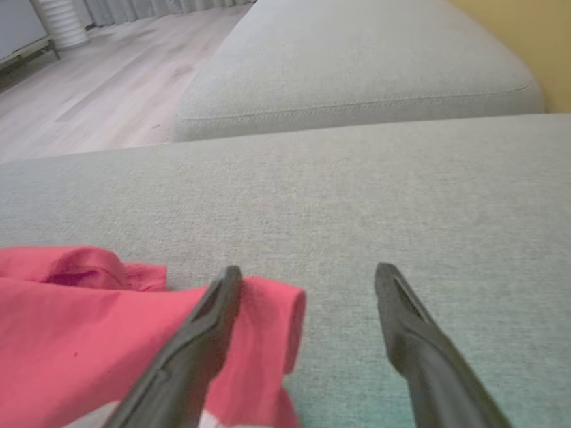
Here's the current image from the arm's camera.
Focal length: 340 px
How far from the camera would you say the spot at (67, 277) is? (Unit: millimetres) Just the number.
149

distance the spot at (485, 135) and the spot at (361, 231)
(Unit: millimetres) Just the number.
166

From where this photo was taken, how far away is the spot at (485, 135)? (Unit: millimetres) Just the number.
279

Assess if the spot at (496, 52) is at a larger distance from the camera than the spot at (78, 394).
yes

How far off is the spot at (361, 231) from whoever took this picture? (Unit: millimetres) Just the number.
196

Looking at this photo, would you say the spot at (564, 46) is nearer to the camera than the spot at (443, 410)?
no

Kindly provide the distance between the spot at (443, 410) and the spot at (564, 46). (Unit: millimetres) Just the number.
573

